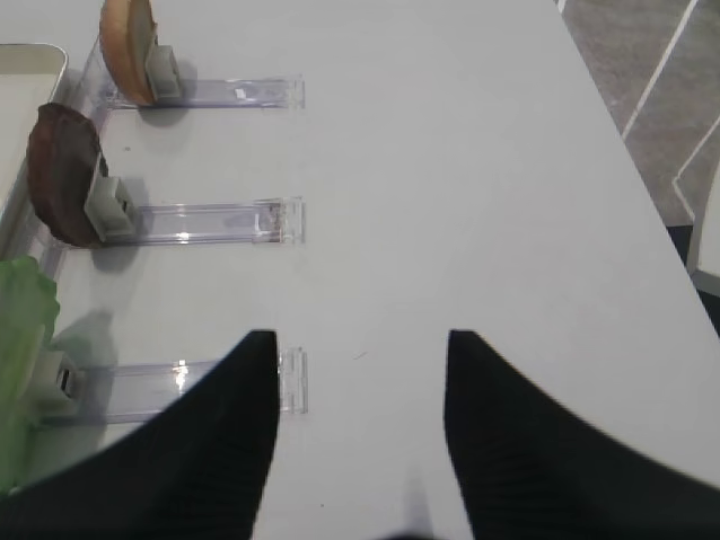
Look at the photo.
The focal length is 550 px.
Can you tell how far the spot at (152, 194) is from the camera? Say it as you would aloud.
Four hundred fourteen millimetres
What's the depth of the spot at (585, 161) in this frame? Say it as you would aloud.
Four hundred fifty-eight millimetres
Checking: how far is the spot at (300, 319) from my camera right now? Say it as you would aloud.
Three hundred sixty millimetres
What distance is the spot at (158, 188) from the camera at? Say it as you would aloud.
Four hundred eighteen millimetres
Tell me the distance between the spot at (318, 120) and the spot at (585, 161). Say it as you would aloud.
Two hundred twenty-seven millimetres
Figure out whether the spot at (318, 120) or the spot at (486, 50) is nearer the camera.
The spot at (318, 120)
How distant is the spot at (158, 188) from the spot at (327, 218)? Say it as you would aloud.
One hundred thirty-one millimetres
